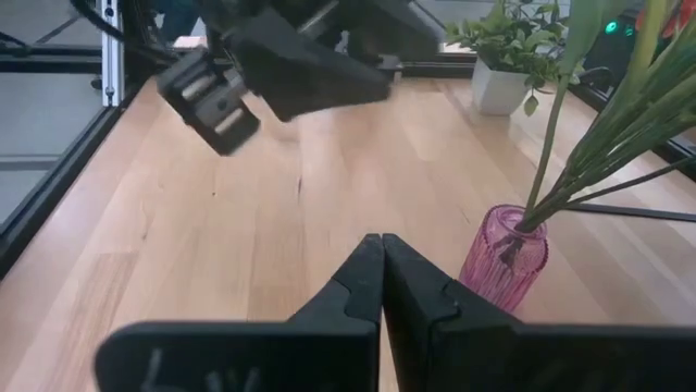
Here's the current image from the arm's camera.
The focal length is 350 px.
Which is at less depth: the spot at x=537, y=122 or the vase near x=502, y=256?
Closer: the vase near x=502, y=256
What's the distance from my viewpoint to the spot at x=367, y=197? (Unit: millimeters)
The camera is 369 millimeters from the spot at x=367, y=197.
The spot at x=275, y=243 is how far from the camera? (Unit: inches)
About 12.4 inches from the camera.
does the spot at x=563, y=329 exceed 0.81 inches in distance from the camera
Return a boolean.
True
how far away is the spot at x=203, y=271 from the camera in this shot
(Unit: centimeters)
Close to 28.7 centimeters.
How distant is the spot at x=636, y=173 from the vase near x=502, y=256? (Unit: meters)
I get 0.335 meters.
